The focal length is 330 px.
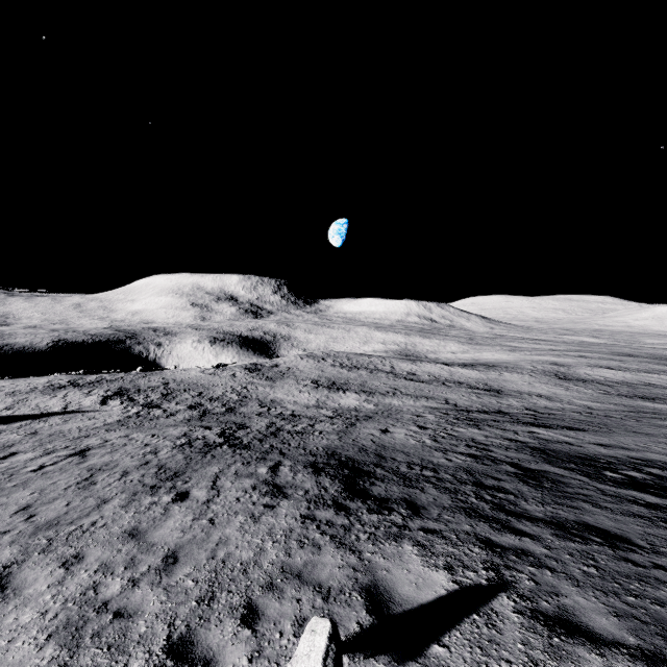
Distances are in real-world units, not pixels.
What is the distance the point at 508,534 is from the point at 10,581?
969 centimetres

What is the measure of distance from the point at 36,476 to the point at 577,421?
1232 inches

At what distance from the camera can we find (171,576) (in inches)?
236

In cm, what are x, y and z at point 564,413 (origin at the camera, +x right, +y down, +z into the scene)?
(2021, 698, 2920)

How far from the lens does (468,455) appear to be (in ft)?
46.9

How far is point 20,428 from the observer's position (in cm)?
2212

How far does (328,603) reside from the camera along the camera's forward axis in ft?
17.3

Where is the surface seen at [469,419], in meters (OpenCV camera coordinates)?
(10.09, 6.38, 24.73)

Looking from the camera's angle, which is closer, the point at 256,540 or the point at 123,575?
the point at 123,575

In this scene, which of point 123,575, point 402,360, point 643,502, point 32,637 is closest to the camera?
point 32,637

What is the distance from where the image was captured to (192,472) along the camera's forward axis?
1188 centimetres

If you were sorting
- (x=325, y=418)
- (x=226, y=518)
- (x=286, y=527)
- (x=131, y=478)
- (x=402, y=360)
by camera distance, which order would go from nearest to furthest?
(x=286, y=527), (x=226, y=518), (x=131, y=478), (x=325, y=418), (x=402, y=360)

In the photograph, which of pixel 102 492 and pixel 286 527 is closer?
pixel 286 527

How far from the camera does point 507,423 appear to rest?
22891 millimetres

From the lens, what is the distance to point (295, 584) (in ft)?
18.9

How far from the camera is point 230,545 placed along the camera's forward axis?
7.02 m

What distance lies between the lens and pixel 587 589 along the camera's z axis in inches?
210

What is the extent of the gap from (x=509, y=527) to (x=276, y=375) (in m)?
44.2

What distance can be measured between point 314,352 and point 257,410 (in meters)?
47.9

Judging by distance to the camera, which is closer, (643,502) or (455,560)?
(455,560)

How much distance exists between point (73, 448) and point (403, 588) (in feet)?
55.0

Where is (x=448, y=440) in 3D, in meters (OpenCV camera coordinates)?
(6.01, 5.57, 17.39)

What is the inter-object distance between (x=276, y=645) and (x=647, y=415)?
37129 mm
